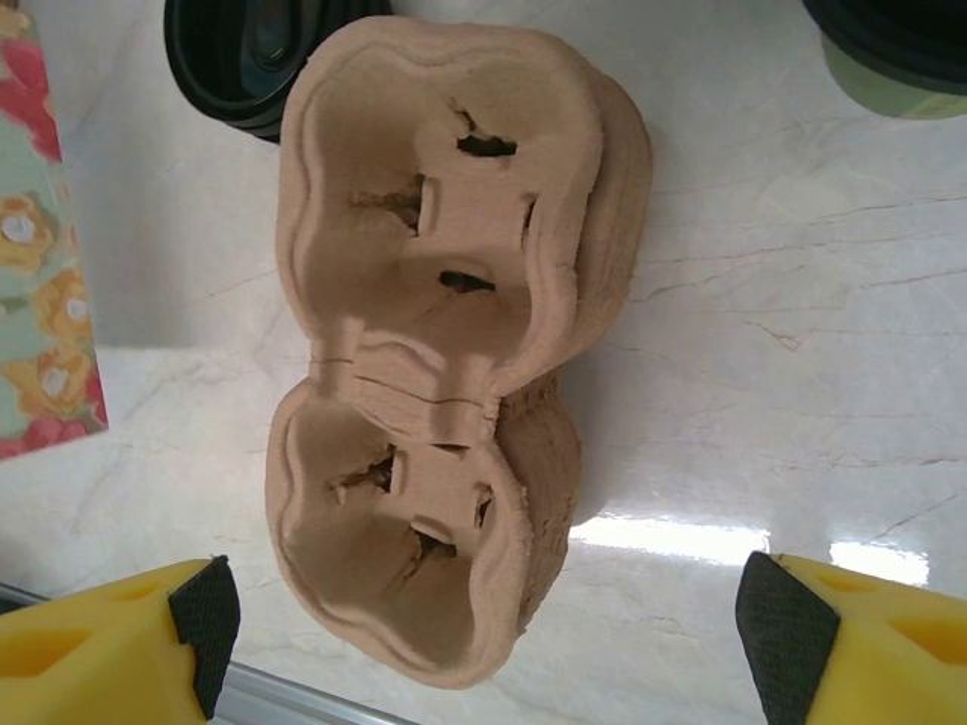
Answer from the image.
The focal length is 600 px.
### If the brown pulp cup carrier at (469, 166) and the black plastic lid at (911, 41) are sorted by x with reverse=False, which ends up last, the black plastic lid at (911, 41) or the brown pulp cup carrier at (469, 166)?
The black plastic lid.

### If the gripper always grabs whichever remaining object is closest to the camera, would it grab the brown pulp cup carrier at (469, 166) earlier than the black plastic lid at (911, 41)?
No.

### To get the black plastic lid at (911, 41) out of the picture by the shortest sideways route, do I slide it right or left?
Right.

